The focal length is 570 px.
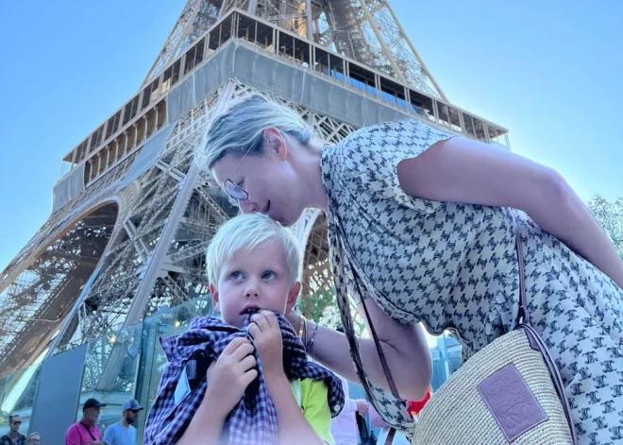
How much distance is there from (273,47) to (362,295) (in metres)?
15.8

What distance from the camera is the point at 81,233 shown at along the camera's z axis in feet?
66.2

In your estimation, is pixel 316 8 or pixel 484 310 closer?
pixel 484 310

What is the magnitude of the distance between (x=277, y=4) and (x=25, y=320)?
14341mm

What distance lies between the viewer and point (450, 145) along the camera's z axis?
1314mm

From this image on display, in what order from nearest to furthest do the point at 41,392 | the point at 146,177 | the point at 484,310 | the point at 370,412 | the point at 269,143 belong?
the point at 484,310, the point at 269,143, the point at 370,412, the point at 41,392, the point at 146,177

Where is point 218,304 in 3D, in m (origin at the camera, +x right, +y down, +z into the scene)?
(-0.25, 0.22, 1.56)

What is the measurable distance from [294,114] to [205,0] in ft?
73.6

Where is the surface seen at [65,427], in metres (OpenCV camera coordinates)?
(-3.09, 2.57, 7.22)

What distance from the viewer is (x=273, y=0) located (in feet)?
67.8

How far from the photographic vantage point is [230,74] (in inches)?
587

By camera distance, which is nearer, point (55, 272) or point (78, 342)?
point (78, 342)

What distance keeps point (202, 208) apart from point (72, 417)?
21.8 ft

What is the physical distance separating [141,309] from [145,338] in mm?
5195

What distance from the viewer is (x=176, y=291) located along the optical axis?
11.9 meters

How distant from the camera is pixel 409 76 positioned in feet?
67.2

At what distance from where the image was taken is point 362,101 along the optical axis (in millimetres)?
17000

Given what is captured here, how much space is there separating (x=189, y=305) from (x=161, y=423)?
5333 millimetres

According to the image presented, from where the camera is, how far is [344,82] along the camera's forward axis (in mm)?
17094

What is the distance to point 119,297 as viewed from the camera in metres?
13.1

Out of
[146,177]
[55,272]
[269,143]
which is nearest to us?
[269,143]

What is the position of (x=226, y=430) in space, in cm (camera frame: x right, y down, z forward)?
(-18, 44, 123)

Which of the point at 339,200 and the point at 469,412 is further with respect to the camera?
the point at 339,200
